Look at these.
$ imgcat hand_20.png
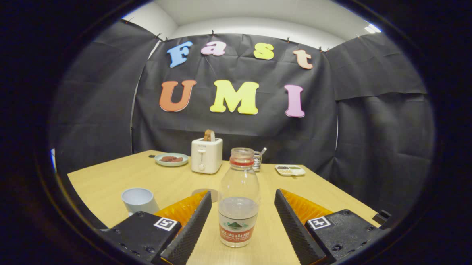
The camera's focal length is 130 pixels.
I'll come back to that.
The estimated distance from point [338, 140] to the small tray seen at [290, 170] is 63.1 cm.
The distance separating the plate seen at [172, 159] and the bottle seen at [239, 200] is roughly 61.7 cm.
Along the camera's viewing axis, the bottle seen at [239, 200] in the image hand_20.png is 13.8 cm out.
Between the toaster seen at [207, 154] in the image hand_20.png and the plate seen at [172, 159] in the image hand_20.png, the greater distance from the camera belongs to the plate.
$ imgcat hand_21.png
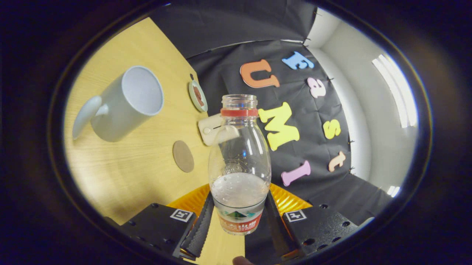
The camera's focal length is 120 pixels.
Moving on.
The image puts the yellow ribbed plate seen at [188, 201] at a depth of 9.1 cm.
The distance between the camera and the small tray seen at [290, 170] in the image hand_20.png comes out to 57.0 cm.
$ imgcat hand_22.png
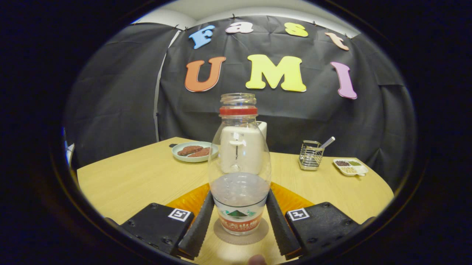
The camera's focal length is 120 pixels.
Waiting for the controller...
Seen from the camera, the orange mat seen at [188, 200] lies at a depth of 9.2 cm.
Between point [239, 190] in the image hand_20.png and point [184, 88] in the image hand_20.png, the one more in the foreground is point [239, 190] in the image hand_20.png.
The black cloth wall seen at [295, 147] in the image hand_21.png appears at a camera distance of 88.5 cm.
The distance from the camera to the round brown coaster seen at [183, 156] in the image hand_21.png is 32.0 cm.
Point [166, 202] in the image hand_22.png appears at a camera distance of 19.9 cm.
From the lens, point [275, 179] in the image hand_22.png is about 30.0 cm away.
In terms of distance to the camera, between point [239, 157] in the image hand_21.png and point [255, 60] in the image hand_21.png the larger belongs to point [255, 60] in the image hand_21.png.
